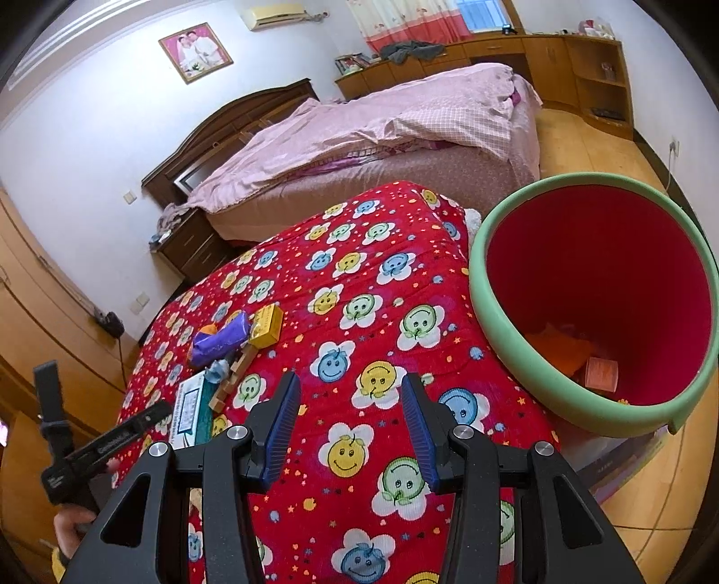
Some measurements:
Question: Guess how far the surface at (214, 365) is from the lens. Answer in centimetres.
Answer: From the lens, the surface at (214, 365) is about 23.7 cm away.

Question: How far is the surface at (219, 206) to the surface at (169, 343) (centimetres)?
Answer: The 3D distance between the surface at (219, 206) and the surface at (169, 343) comes to 140.8 cm.

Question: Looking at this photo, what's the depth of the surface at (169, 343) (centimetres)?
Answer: The surface at (169, 343) has a depth from the camera of 38.7 cm.

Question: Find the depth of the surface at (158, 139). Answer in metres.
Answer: The z-distance from the camera to the surface at (158, 139) is 1.492 m.

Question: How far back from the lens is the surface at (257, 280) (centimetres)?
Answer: The range from the camera to the surface at (257, 280) is 36.4 cm.

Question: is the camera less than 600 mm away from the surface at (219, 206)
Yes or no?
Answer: no

